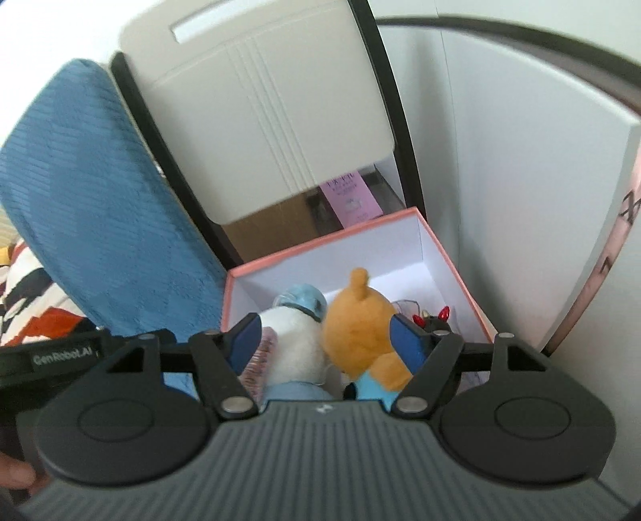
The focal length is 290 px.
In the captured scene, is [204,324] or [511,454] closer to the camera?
[511,454]

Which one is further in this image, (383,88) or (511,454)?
(383,88)

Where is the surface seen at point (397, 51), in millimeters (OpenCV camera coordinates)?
(146, -400, 482)

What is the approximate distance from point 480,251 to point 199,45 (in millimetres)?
518

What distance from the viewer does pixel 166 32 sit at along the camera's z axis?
0.245m

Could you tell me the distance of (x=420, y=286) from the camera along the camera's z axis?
430 mm

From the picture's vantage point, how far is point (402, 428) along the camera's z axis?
0.163 ft

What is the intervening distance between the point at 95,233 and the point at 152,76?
239mm

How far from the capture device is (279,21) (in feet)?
0.869

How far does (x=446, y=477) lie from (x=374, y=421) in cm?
2.0

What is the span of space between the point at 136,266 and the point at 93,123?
0.222m

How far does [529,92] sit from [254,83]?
0.971ft

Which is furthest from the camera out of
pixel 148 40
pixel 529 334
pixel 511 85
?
pixel 529 334

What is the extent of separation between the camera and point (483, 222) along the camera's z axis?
16.13 inches

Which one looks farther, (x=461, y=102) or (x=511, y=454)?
(x=461, y=102)

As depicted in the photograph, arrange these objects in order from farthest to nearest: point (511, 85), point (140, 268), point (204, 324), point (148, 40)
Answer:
1. point (204, 324)
2. point (140, 268)
3. point (148, 40)
4. point (511, 85)

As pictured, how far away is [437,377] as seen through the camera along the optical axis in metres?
0.066

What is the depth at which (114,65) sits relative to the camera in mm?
245

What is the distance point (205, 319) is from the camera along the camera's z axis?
461mm

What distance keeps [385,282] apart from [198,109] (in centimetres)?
36.8

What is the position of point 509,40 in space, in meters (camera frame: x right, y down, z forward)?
(0.192, -0.219, 0.202)

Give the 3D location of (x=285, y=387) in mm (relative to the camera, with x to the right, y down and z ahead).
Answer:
(-40, 141, 284)

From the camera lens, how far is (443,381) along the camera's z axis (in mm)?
64
